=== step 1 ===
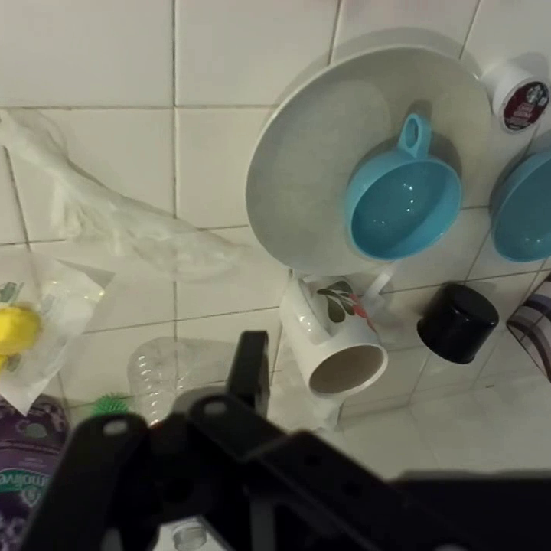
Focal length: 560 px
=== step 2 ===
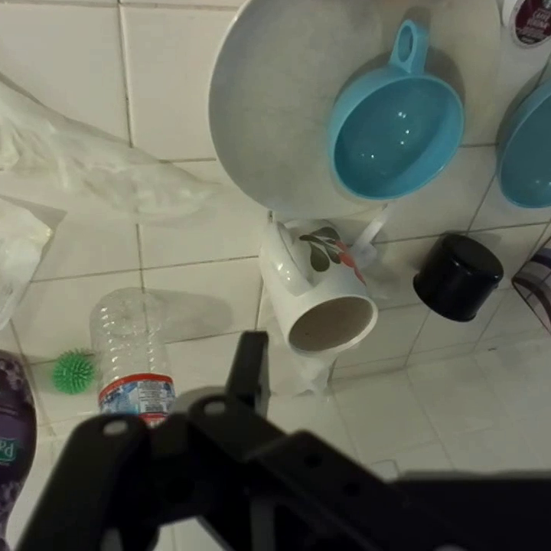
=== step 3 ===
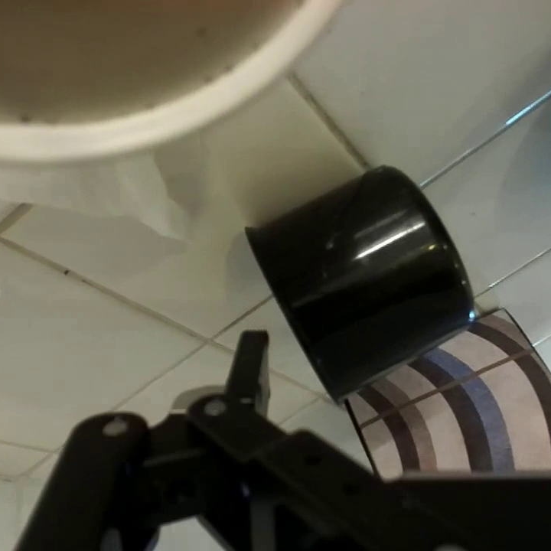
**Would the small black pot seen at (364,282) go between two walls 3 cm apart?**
no

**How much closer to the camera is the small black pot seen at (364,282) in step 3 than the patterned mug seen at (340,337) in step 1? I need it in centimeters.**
32.0 cm

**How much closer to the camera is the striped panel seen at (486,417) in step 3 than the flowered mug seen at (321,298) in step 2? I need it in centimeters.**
12.4 cm

